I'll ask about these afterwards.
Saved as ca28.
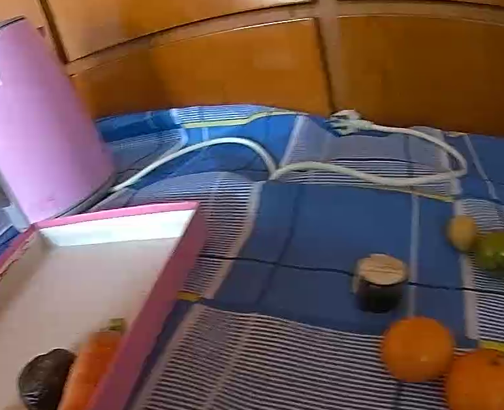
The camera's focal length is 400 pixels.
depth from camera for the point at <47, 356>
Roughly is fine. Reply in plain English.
Depth: 8 inches.
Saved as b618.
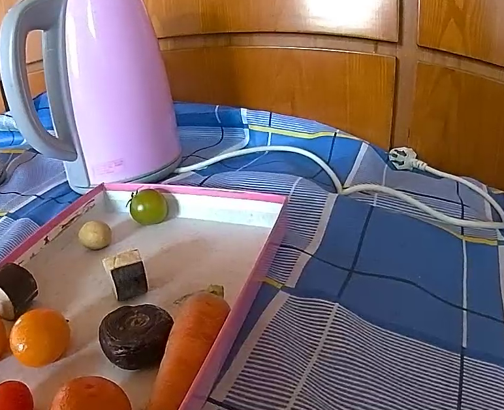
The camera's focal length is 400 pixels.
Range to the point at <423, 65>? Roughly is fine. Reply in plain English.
It's about 18 inches away.
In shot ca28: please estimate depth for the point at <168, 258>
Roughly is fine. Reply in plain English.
Close to 10 inches.
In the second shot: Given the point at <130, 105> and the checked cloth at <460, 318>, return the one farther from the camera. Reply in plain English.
the point at <130, 105>
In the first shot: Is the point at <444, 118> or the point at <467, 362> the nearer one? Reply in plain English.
The point at <467, 362> is in front.
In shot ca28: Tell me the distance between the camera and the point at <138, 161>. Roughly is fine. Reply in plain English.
Close to 20 inches.
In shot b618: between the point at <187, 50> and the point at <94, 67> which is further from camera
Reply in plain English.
I think the point at <187, 50>.
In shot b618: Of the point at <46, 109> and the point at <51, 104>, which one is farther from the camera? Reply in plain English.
The point at <46, 109> is farther.
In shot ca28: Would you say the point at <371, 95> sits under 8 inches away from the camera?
no
